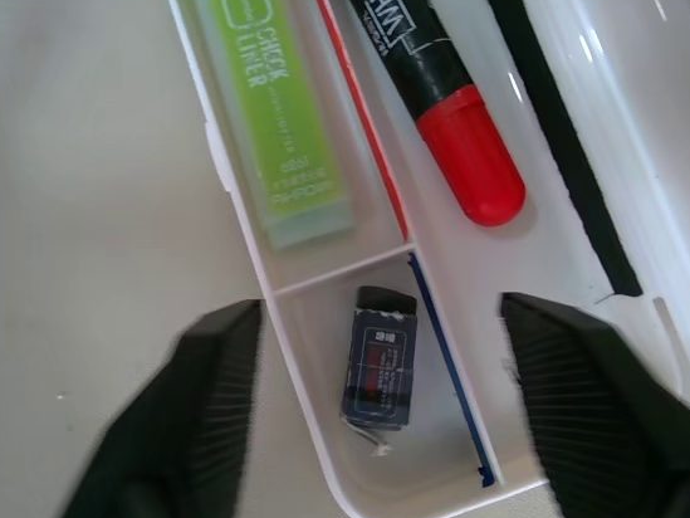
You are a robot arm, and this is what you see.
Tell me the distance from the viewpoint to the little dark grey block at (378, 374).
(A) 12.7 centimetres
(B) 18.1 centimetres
(A)
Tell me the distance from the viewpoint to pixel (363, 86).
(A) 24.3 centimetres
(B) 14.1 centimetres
(B)
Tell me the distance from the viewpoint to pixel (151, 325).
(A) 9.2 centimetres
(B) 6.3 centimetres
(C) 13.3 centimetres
(C)
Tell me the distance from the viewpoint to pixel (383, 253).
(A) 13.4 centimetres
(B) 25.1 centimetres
(A)
